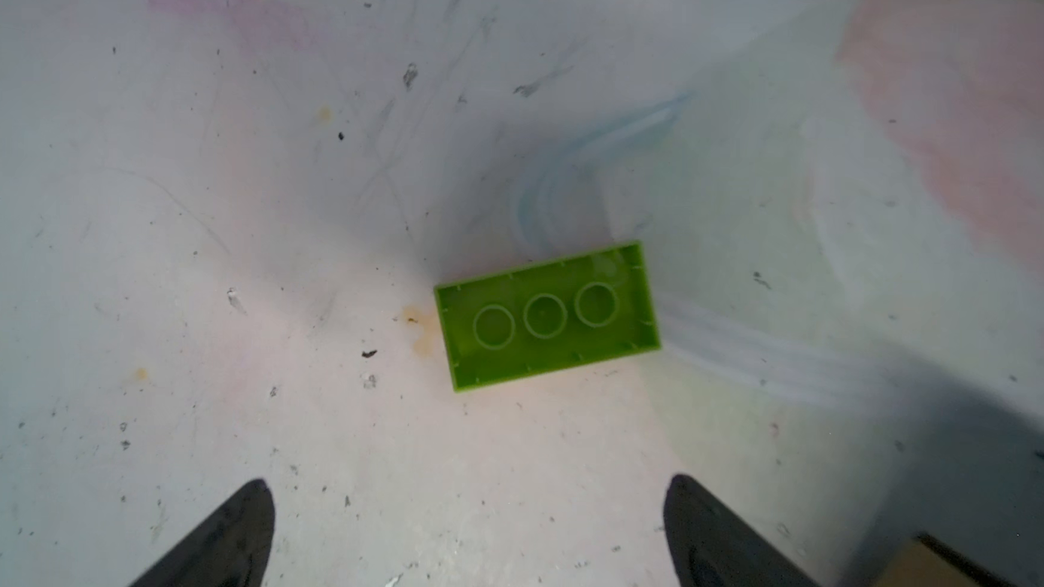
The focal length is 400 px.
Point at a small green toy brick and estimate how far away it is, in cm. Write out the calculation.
Location: (566, 312)
Edges: (444, 338), (649, 294)
Span in pixels = sqrt((649 - 444)^2 + (338 - 294)^2) = 210 px
Physical span: about 6.4 cm
Depth = focal length * physical span / span in pixels = 400 * 6.4 / 210 = 12.2 cm
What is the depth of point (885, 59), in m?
0.14
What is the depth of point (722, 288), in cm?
14.4
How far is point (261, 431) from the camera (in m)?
0.15
